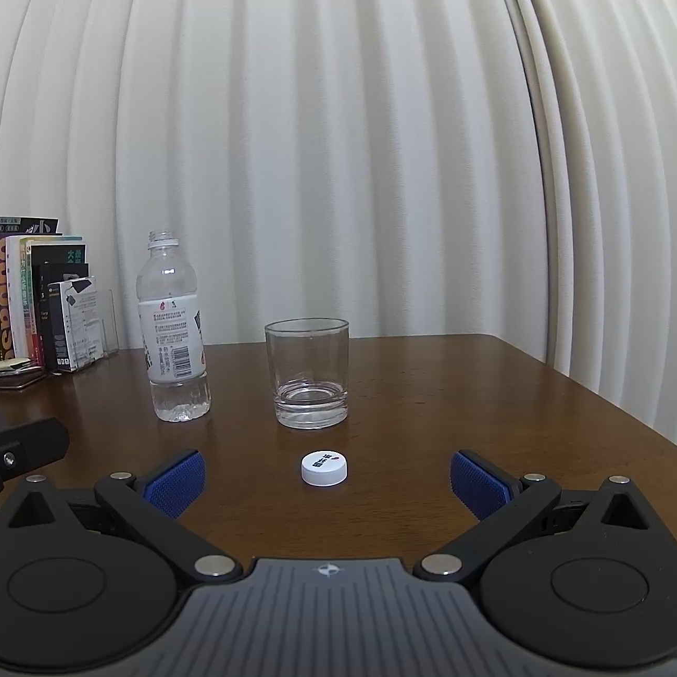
Input: I'm curious how wide the white cap is. No need to be exact. Reply in plain English.
Output: Looks like 3 centimeters.
Input: What's the depth of the white cap in this frame? No need to be exact. Reply in plain English.
Output: 23 centimeters.
